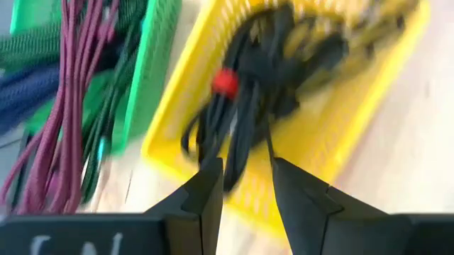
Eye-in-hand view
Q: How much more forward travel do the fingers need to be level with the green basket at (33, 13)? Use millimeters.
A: 96 millimeters
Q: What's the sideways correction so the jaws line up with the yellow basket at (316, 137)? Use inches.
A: 2.1 inches right
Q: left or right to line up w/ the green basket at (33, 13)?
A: Left
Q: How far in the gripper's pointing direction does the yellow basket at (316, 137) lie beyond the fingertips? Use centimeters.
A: 6.1 centimeters
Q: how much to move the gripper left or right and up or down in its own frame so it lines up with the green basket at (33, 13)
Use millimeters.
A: 159 millimeters left; 80 millimeters up
